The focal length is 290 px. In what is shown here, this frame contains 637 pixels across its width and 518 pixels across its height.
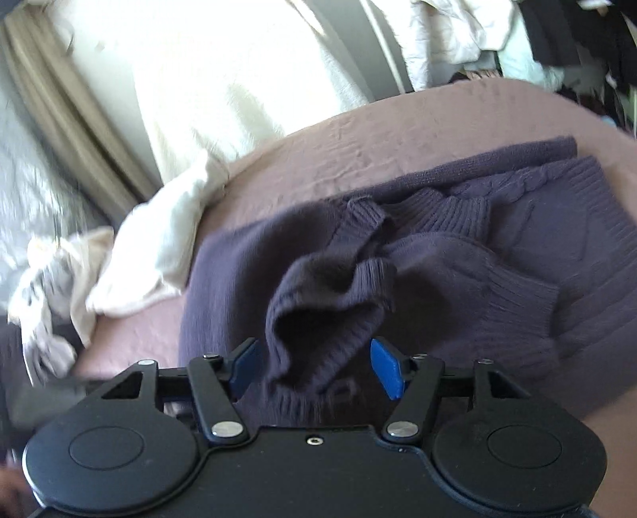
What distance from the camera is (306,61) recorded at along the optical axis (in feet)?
2.392

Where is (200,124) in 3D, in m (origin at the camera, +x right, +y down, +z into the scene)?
(-0.381, -0.506, 0.866)

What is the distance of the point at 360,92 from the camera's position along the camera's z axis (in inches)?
30.86

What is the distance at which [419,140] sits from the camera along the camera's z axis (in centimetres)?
41.2

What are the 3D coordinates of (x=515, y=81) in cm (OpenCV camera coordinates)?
(44.0, -41.9, 42.8)

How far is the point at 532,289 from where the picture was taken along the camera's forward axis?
0.558 ft

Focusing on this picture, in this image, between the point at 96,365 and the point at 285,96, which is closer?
the point at 96,365

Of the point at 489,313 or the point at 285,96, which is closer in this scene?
the point at 489,313

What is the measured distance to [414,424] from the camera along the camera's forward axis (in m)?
0.057

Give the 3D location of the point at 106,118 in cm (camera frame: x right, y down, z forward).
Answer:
(-97.6, -73.6, 101.4)

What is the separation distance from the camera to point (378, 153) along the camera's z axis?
43.8 cm

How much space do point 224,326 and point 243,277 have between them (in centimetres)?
4.3

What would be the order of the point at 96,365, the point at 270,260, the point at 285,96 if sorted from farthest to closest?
the point at 285,96 → the point at 96,365 → the point at 270,260

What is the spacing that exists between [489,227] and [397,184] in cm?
11.3

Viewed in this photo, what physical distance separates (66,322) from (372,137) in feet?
2.303

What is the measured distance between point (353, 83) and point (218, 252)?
2.499ft

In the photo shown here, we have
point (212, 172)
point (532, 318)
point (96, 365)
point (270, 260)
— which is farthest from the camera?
point (212, 172)

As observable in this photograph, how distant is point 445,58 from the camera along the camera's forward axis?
748 mm

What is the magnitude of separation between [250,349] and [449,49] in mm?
1116

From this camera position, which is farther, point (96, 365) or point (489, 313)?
point (96, 365)

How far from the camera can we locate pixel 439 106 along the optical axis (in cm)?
46.7

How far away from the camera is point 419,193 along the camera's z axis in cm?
29.4

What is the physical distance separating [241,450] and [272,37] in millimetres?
984
